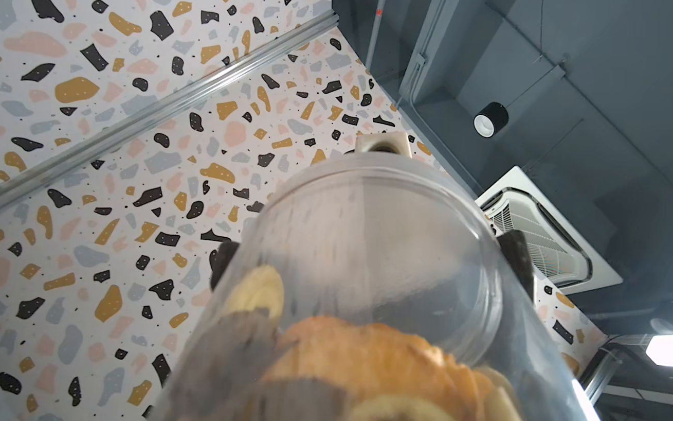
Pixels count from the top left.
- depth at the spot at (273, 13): 80cm
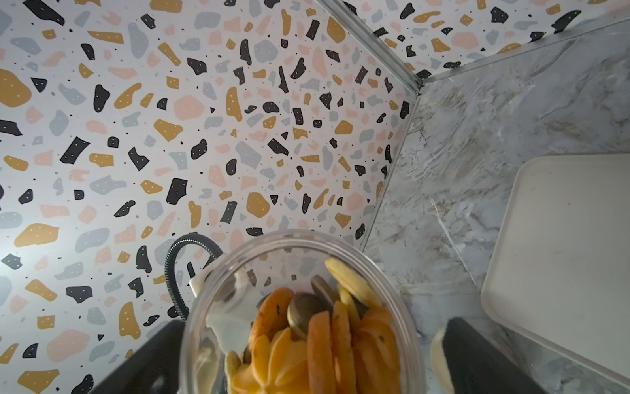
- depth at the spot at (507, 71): 57cm
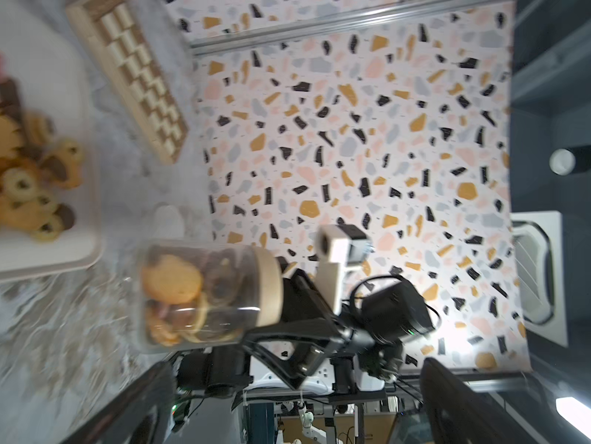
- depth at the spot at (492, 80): 74cm
